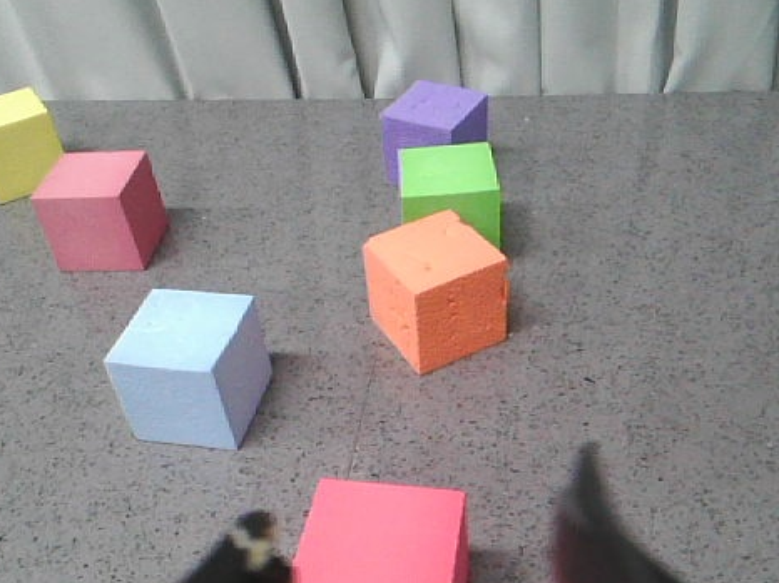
In the picture, if the plain blue block at x=189, y=368 slid a little to the left, would the sideways gap between the plain blue block at x=189, y=368 and the notched block at x=437, y=284 widen? Return JSON. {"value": "yes"}
With image x growing to the right, if the target is the plain blue block at x=189, y=368 and the gripper is at the pink cube at x=381, y=560, is the error (target x minus gripper x) negative or positive? Return JSON. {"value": "negative"}
Suppose a haze effect is added that grows stronger toward the top of the picture; which of the purple cube at x=437, y=114 or the plain blue block at x=189, y=368 looks hazier? Return JSON. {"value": "the purple cube"}
Sweeping upward from the bottom border of the picture, would the plain blue block at x=189, y=368 be reached before the pink cube at x=381, y=560? Return JSON. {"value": "no"}
